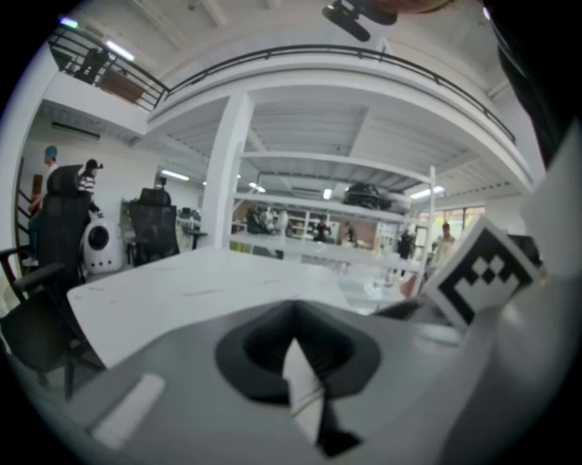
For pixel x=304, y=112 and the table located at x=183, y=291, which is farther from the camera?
Pixel x=304, y=112.
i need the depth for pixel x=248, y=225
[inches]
64.5 inches.
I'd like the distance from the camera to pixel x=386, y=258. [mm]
1253 millimetres.
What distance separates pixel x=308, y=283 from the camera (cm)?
47.7 centimetres.
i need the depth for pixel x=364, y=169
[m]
1.136 metres.
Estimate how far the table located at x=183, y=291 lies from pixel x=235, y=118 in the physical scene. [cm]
157.6 centimetres.
